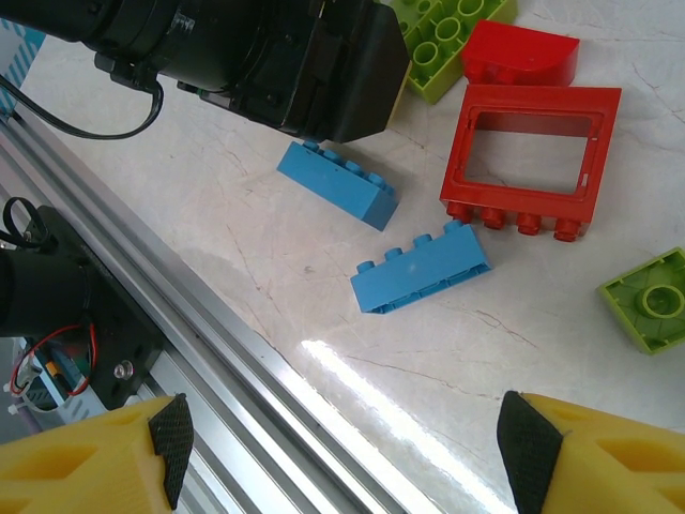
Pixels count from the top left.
> Can you tell if the small green brick seen at (648,300) is closer to the camera than the aluminium rail seen at (214,364)? (Y/N)
Y
> Which is more close to camera, point (179,255) or the red arched brick seen at (521,56)?
the red arched brick seen at (521,56)
> Where along the depth axis is point (367,339), counting from the camera?
23.5 cm
> distance camera point (389,489)
22.1 cm
> Check which of point (489,203) and point (308,226) is farther from the camera.
point (308,226)
